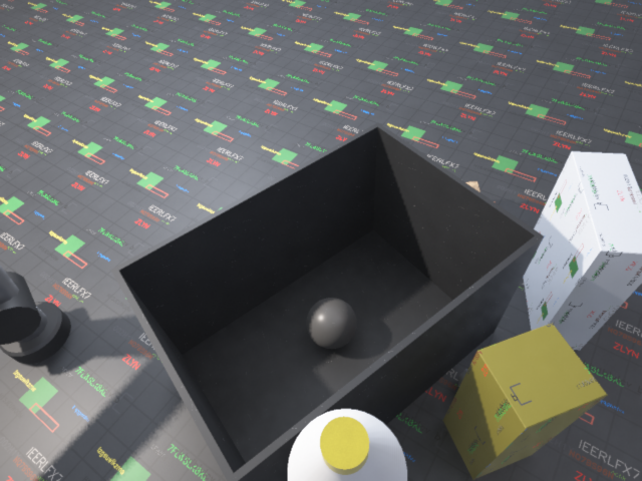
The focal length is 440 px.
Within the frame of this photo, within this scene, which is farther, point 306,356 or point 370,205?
point 370,205

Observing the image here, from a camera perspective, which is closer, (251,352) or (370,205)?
(251,352)

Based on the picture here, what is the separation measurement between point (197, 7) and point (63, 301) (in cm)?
104.5

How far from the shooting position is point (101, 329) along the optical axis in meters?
0.680

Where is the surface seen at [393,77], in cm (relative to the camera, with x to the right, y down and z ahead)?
(17.4, -38.9, 105.5)

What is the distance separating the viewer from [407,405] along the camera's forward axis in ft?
1.878

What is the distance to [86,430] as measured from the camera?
0.586 metres

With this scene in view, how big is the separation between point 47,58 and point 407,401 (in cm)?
130.5

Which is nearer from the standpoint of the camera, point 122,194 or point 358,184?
point 358,184

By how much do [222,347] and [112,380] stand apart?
158 millimetres

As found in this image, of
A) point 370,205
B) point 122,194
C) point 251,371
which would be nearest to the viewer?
point 251,371

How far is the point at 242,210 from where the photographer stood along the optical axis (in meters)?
0.533

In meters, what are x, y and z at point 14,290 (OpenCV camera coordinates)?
(-0.407, 0.066, 0.587)

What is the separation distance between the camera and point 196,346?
649 mm

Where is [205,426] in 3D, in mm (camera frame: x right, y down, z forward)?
(-96, 154, 365)

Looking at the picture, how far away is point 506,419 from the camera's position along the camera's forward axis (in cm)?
38.6

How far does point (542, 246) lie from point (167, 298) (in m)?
0.507

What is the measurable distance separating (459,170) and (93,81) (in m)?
0.938

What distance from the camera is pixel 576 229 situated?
1.666ft

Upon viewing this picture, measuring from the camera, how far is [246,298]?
0.653 m

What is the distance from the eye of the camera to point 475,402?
441mm

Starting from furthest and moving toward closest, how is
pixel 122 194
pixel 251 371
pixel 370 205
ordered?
pixel 122 194, pixel 370 205, pixel 251 371

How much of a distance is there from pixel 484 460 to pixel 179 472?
14.22 inches
